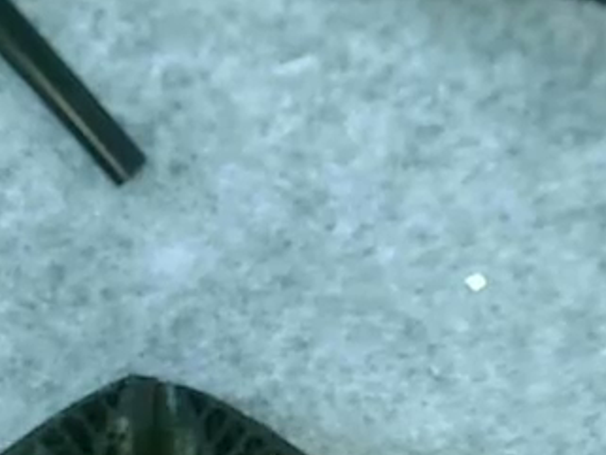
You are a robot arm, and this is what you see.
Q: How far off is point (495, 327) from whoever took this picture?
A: Approximately 10.8 cm
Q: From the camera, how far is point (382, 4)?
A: Approximately 9.2 cm
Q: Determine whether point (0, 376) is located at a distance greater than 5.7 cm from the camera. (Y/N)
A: Y
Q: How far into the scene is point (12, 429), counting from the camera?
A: Approximately 11.4 cm
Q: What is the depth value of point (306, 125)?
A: Approximately 9.7 cm
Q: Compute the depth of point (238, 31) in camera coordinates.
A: Approximately 9.3 cm
